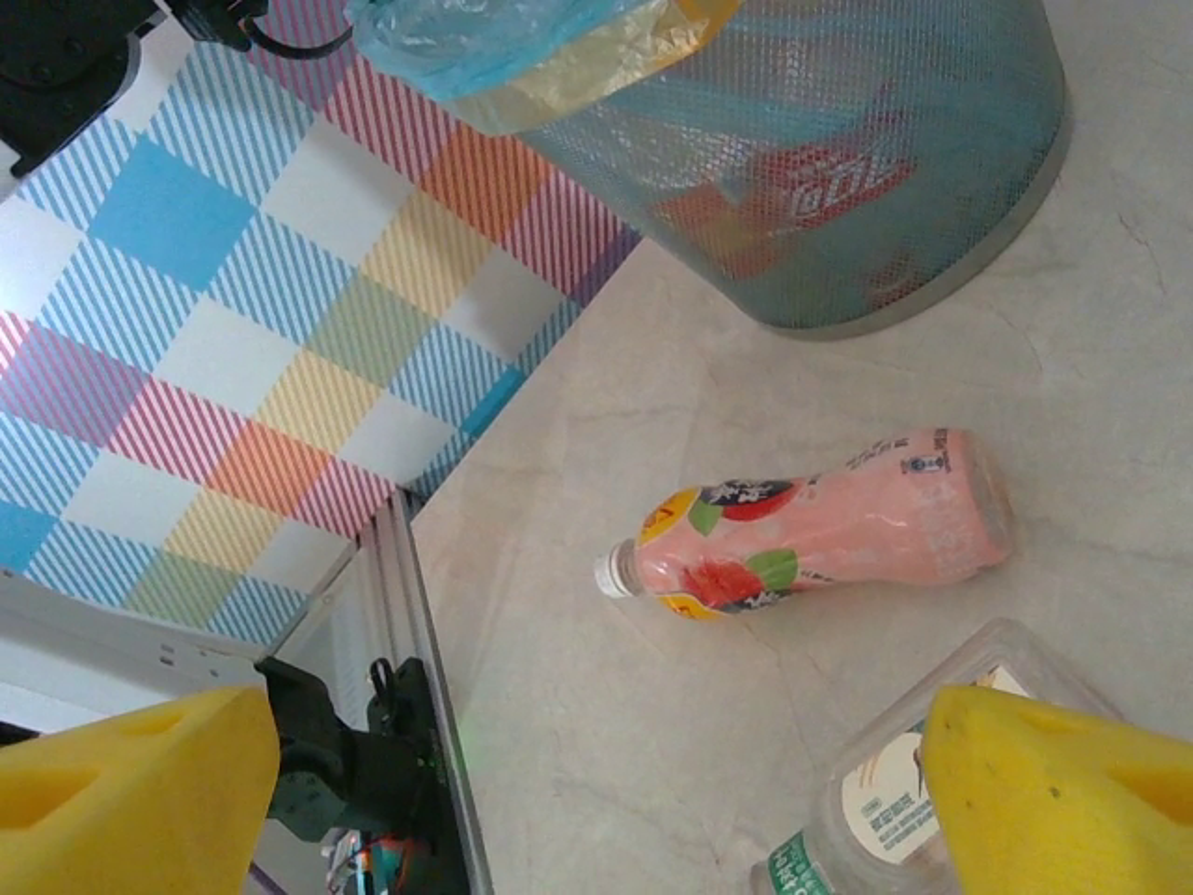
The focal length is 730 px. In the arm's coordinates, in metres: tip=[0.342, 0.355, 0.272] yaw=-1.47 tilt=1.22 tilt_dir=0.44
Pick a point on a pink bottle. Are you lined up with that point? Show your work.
Pink bottle: at (918, 511)
Where the gripper would land if lowered vertically: (1105, 881)
Error right in the image ≈ -0.008 m
Error up in the image ≈ 0.123 m
Image right, in the arm's axes = (cos(yaw), sin(yaw)) = (cos(-1.47), sin(-1.47)) = (0.101, -0.995)
Image up, in the arm's axes = (-sin(yaw), cos(yaw)) = (0.995, 0.101)
Move = error right × image right + error up × image up = -0.008 × (0.101, -0.995) + 0.123 × (0.995, 0.101) = (0.122, 0.020) m
New position = tip + move = (0.342, 0.355) + (0.122, 0.020) = (0.464, 0.375) m
Length of the move = √(0.122² + 0.020²) = 0.124 m
Lined up (within 0.02 m)? 0.124 ≥ 0.02, so no
